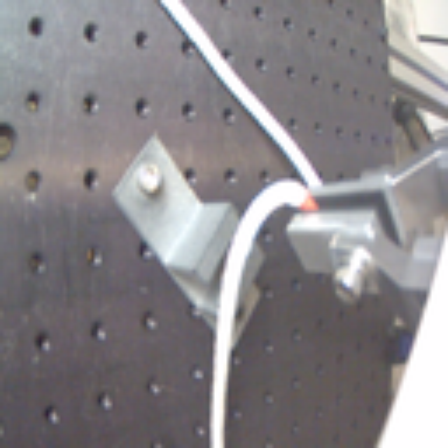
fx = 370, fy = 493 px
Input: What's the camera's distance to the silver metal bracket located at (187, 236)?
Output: 164 mm
